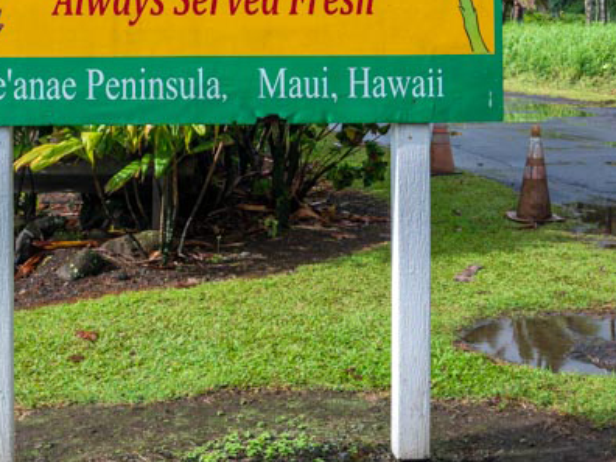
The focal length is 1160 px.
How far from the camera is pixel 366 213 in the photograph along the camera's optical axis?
9987mm

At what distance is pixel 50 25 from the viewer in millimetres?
4134

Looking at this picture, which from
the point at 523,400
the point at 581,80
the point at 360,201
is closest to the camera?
the point at 523,400

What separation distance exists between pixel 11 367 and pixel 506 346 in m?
3.06

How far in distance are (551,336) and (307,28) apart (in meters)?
2.93

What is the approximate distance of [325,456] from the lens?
15.5 ft

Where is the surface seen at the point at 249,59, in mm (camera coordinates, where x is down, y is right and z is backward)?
(-637, -215, -4302)

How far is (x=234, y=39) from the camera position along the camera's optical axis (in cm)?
429

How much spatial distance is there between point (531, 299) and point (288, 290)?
4.75 ft

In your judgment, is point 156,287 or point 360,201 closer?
point 156,287

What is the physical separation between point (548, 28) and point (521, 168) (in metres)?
23.8

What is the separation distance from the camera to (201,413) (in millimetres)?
5219

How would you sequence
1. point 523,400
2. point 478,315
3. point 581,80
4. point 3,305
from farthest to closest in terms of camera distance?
point 581,80, point 478,315, point 523,400, point 3,305

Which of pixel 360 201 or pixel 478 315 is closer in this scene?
pixel 478 315

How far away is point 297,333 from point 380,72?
7.68 ft

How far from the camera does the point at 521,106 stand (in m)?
24.3

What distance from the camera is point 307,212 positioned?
9355mm

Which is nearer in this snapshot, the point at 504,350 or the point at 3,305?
the point at 3,305

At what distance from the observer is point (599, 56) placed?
30.3 metres

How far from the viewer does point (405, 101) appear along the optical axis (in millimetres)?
4450

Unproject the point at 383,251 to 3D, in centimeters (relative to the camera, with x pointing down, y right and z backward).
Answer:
(13, 52, -852)

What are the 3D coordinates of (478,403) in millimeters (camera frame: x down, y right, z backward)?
(757, 741, -5461)

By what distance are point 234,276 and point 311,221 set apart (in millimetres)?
1639
